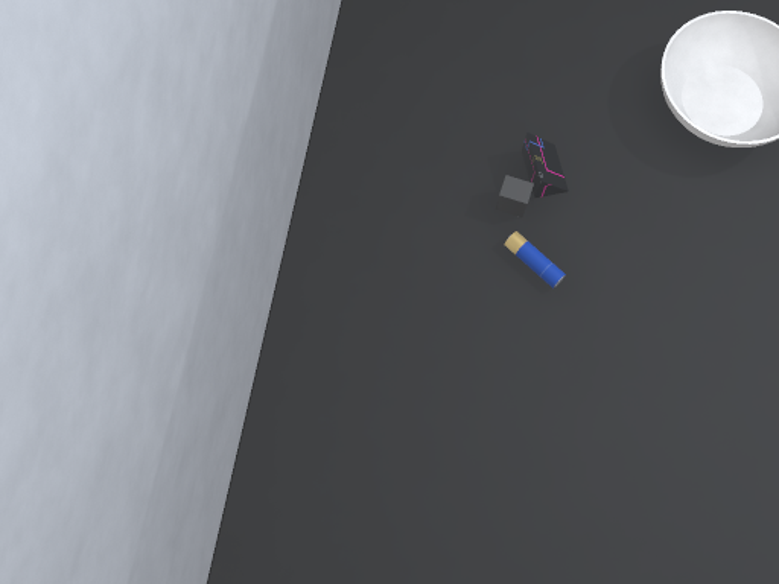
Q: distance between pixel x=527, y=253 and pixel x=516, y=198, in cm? 5.5
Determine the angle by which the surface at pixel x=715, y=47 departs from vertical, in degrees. 43
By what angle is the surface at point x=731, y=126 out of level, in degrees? 2
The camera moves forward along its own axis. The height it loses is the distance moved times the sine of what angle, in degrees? 71
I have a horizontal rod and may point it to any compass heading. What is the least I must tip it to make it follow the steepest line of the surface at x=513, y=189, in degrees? 1
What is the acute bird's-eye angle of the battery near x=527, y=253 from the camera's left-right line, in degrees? 45
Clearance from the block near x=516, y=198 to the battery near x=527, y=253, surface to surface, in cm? 2.1
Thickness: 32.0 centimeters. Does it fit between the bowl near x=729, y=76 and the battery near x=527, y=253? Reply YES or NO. NO
